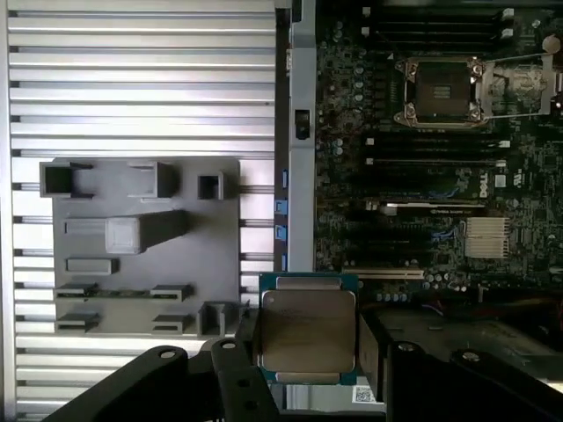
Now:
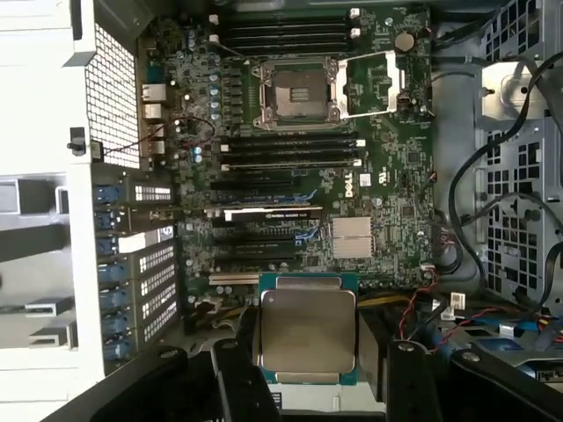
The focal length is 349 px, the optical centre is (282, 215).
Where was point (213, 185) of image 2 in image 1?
[349, 178]
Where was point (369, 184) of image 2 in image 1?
[503, 185]
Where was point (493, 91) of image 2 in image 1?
out of view
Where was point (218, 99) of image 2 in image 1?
[360, 92]
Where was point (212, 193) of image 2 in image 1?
[347, 186]
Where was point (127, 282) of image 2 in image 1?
hidden
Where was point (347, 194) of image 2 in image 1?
[482, 194]
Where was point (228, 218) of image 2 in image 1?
[390, 211]
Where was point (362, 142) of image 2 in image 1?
[507, 143]
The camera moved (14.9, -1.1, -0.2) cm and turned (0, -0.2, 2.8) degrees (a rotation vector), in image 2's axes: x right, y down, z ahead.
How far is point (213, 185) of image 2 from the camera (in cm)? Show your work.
Same point in image 1: (349, 178)
Lens distortion: small
With the camera's turn undone = (349, 178) rotated by (0, 0.2, -2.8) degrees = (348, 175)
Disparity in x = 348 - 213 = 135 px
Pixels from centre = 348 - 282 = 66 px
Depth = (focal length * move right - pixels from centre * move ahead) / disparity = (349 * 14.9 - 66 * (-0.2)) / 135 = (5200.1 - (-13.2)) / 135 = 5213.3 / 135 = 38.6 cm
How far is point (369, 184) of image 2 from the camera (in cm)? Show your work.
Same point in image 1: (503, 185)
Lens distortion: small
With the camera's turn undone = (503, 185) rotated by (0, 0.2, -2.8) degrees = (503, 174)
Disparity in x = 503 - 369 = 134 px
Pixels from centre = 503 - 282 = 221 px
Depth = (focal length * move right - pixels from centre * move ahead) / disparity = (349 * 14.9 - 221 * (-0.2)) / 134 = (5200.1 - (-44.2)) / 134 = 5244.3 / 134 = 39.1 cm
